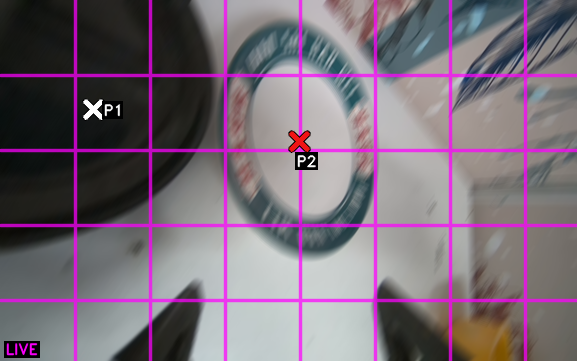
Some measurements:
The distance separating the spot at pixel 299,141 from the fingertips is 116 millimeters.
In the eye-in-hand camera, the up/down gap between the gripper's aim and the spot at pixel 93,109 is 72 millimeters up.
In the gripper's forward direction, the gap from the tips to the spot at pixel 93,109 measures 35 millimeters.
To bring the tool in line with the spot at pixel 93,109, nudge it left.
